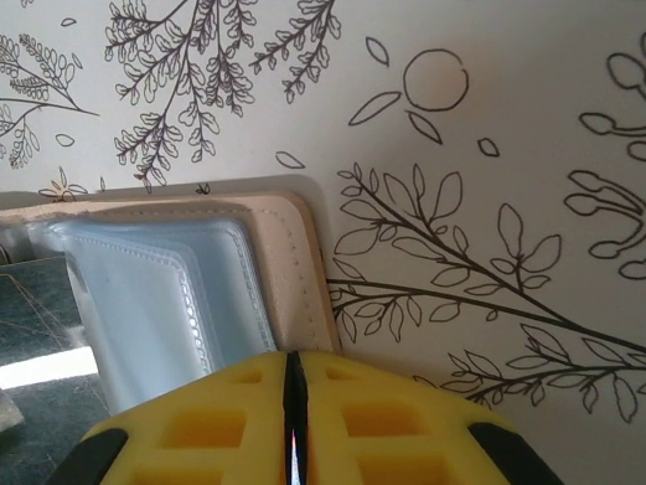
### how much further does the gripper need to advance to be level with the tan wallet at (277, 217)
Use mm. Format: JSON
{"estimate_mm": 7}

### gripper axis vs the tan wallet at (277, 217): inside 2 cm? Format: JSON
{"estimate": false}

